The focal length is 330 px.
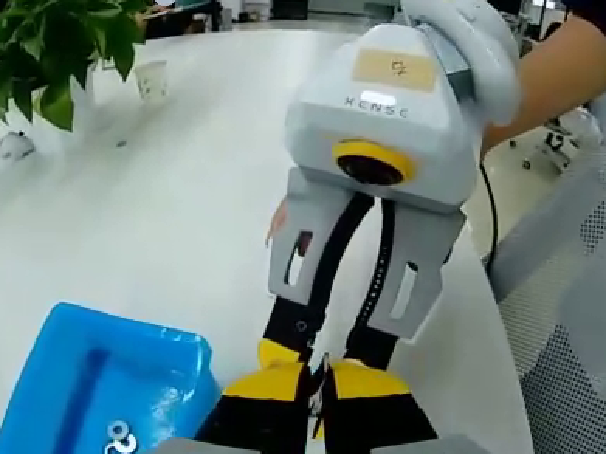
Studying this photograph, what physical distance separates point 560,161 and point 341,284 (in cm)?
254.7

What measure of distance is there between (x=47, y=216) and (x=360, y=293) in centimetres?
38.4

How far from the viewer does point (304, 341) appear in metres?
0.148

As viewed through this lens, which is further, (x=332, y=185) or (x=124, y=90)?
(x=124, y=90)

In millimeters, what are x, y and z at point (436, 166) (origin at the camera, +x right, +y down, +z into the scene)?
(42, -19, 95)

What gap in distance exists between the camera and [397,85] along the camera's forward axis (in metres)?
0.087

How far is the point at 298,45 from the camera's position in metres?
1.034

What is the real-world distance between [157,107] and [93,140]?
0.492ft

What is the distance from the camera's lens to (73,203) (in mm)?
343

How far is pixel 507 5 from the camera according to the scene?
3.102 meters

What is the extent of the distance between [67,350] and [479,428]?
0.962 feet

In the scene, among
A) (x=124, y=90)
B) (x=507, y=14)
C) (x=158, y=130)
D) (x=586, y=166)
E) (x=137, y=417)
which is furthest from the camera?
(x=507, y=14)

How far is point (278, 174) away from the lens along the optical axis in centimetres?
39.5

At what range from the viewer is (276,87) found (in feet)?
2.143

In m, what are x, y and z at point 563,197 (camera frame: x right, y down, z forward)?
(0.227, -0.024, 0.219)

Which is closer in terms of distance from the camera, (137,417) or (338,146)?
(338,146)

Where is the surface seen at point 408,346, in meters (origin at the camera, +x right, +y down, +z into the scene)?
(0.078, 0.090, 0.226)

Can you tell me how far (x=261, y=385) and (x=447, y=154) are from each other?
0.090 meters

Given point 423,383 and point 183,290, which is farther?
point 183,290

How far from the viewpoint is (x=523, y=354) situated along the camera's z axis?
0.771ft

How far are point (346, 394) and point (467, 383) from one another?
168 mm

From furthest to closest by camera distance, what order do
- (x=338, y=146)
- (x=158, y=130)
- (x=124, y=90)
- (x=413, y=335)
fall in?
(x=124, y=90), (x=158, y=130), (x=413, y=335), (x=338, y=146)

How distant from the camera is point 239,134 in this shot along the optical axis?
0.477 meters
